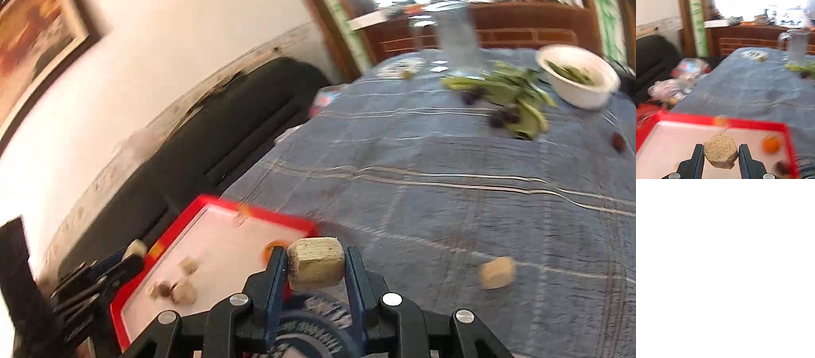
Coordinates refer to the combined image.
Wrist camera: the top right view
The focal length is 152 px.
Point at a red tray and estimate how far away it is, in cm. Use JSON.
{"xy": [697, 118], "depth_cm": 28.5}
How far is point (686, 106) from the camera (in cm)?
35.5
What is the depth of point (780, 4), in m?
0.99
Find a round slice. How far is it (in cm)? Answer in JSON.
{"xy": [721, 152], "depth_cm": 11.4}
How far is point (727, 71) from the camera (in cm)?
50.6
